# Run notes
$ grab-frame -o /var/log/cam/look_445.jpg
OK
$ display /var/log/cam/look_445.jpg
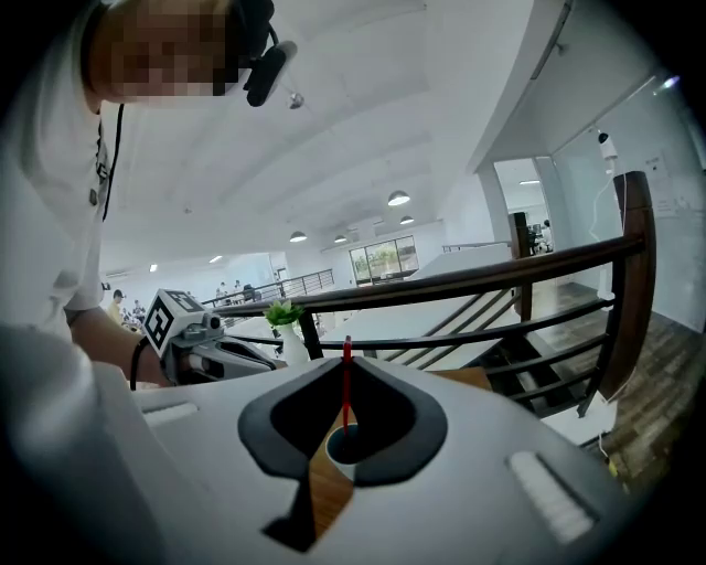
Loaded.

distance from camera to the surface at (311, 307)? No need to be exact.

About 0.7 metres

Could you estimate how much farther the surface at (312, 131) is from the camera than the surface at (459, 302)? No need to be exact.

About 0.7 metres

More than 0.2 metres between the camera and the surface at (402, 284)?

Yes

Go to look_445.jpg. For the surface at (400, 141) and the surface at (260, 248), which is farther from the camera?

The surface at (260, 248)

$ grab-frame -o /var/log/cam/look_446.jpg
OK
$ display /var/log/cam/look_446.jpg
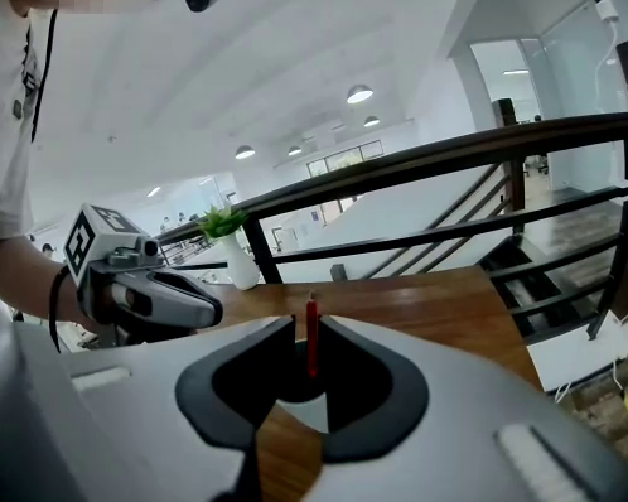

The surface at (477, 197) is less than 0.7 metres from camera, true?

No

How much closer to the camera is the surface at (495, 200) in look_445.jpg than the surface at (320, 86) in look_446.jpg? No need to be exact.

1.7 metres

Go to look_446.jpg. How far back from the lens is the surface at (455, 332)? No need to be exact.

About 0.3 metres

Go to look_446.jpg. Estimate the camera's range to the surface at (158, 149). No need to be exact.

About 3.7 metres

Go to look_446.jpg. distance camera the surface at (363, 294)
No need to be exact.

About 0.5 metres

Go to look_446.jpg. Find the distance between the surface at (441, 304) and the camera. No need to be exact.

About 0.3 metres

